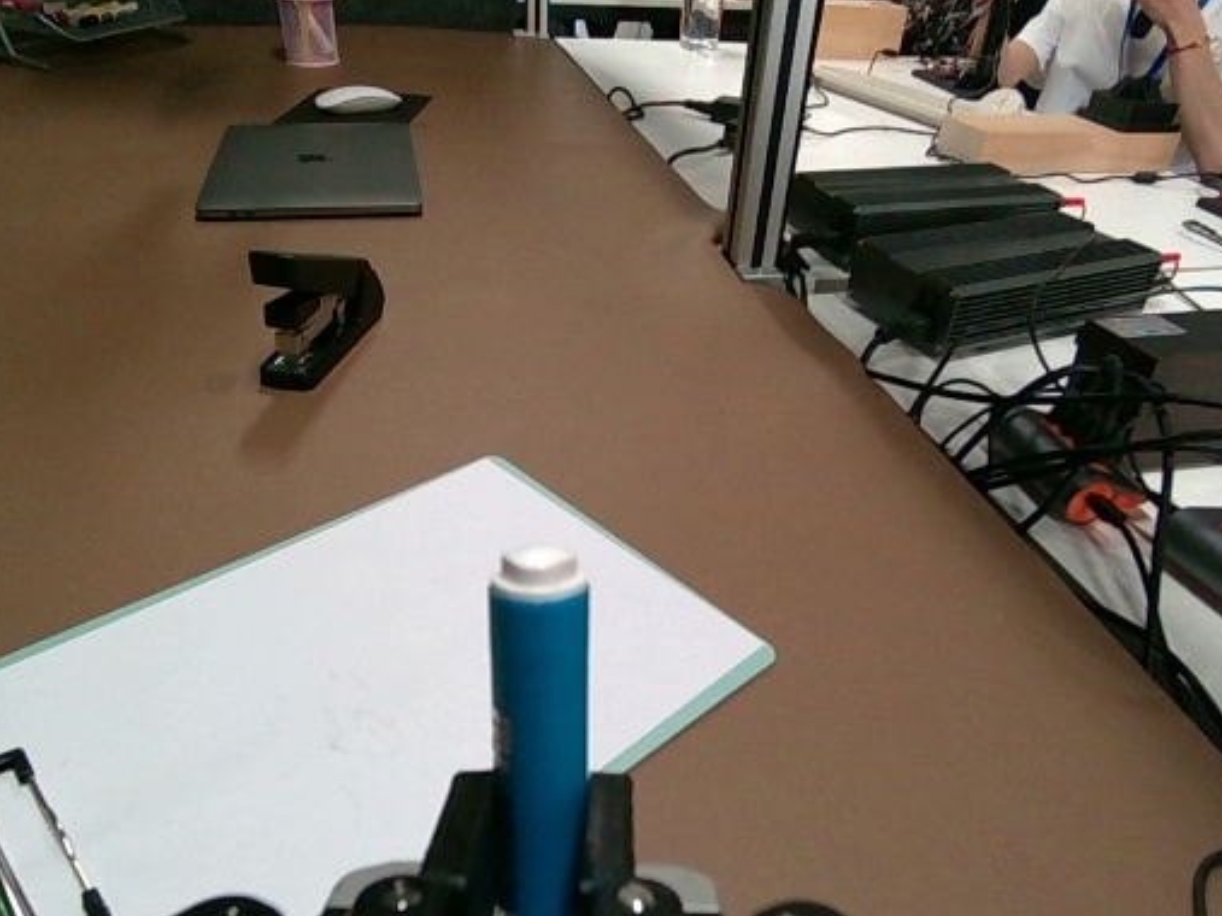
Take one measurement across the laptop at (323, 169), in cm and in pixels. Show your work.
Physical span ~ 21.3 cm
Endpoints: (207, 173), (416, 167)
Span in pixels = sqrt((416 - 207)**2 + (173 - 167)**2) = 209 px
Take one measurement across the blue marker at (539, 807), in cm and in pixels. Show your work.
Physical span ~ 1.4 cm
Endpoints: (502, 807), (586, 807)
Span in pixels = 586 - 502 = 84 px
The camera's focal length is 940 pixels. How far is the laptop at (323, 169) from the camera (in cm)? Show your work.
Depth = focal length * physical span / span in pixels = 940 * 21.3 / 209 = 95.8 cm
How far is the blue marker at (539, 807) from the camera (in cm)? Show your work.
Depth = focal length * physical span / span in pixels = 940 * 1.4 / 84 = 15.7 cm
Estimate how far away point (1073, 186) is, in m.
1.174
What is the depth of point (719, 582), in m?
0.482
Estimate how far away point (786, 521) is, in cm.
52.9
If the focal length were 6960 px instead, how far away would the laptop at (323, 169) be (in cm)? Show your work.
Depth = focal length * physical span / span in pixels = 6960 * 21.3 / 209 = 709.3 cm
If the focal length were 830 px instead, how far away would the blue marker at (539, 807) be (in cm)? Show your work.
Depth = focal length * physical span / span in pixels = 830 * 1.4 / 84 = 13.8 cm
